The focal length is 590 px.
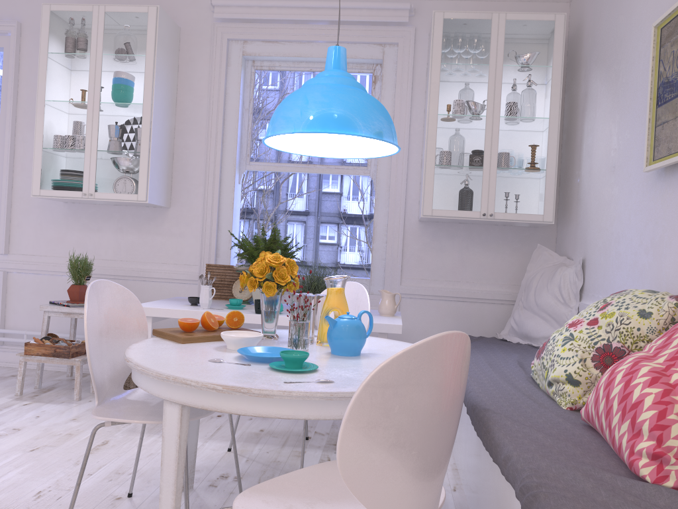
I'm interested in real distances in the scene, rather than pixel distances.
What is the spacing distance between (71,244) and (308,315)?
9.35ft

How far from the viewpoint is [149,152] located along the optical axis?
389cm

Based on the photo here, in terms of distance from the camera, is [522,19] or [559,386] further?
[522,19]

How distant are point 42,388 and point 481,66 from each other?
3.46 meters

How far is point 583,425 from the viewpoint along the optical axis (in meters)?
1.85

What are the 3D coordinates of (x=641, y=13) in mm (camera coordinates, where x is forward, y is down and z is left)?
(2777, -1138, -1433)

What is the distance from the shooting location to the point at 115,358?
2.07m

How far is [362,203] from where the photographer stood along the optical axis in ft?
24.6

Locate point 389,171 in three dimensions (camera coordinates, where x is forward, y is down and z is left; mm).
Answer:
(4166, -590, -359)

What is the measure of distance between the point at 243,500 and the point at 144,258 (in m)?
3.33

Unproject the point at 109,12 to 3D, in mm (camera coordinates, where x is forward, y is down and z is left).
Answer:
(3911, -1607, 1528)

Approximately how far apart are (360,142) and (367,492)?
1.83 metres

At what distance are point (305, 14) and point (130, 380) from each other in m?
2.72

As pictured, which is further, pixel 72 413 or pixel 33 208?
pixel 33 208

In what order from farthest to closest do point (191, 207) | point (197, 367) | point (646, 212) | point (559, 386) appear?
point (191, 207), point (646, 212), point (559, 386), point (197, 367)

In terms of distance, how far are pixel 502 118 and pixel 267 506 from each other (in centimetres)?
303

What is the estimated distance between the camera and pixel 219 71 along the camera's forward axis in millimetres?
4240

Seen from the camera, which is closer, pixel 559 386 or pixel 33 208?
pixel 559 386

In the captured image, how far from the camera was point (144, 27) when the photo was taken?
12.8ft

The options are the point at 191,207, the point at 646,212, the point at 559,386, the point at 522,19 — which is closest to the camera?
the point at 559,386

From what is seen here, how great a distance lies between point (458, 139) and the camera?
370cm

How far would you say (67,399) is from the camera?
11.6 feet

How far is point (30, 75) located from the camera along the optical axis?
14.4ft
